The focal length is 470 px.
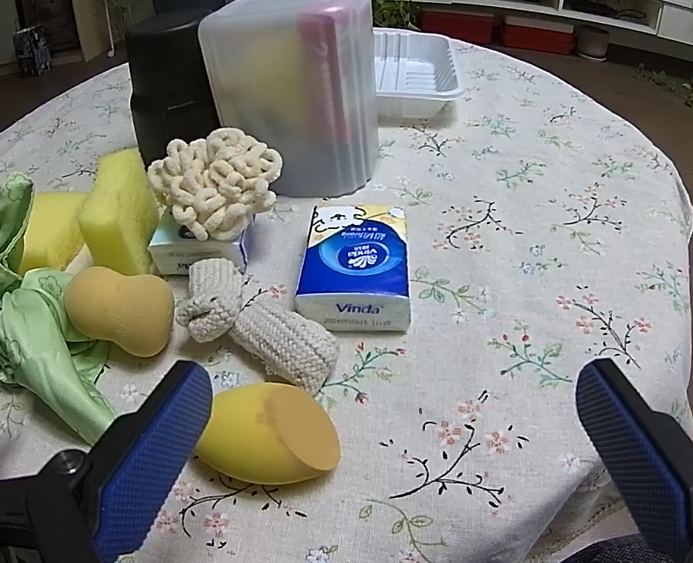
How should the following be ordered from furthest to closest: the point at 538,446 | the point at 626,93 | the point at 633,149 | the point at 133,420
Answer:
the point at 626,93, the point at 633,149, the point at 538,446, the point at 133,420

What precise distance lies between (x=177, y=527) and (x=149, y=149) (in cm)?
25.9

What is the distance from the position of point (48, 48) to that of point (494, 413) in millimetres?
2925

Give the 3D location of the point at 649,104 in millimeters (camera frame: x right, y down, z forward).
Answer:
(1180, -674, 1461)

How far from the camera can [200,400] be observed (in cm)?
10.8

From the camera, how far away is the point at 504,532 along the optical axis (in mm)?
157

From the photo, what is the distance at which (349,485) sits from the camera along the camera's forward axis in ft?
0.566

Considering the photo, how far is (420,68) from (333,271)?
35.7cm

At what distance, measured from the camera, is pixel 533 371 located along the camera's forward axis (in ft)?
0.675

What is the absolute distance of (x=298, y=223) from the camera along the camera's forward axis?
11.36 inches

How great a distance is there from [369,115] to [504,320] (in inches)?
6.24

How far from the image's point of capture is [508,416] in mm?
190

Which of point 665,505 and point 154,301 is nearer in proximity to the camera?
point 665,505

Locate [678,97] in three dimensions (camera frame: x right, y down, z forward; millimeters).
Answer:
(1439, -777, 1545)

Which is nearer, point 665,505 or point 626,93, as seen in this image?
point 665,505

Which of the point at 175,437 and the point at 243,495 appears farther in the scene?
the point at 243,495

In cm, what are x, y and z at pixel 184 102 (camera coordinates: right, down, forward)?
(-11.4, -11.9, 29.2)

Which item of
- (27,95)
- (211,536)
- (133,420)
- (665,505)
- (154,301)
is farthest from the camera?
(27,95)

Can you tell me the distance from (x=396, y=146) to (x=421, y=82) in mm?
141

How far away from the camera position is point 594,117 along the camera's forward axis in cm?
39.2

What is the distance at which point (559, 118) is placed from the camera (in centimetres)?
38.6

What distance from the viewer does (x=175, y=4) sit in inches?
68.73

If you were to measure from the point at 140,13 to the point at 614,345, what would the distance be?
8.796ft
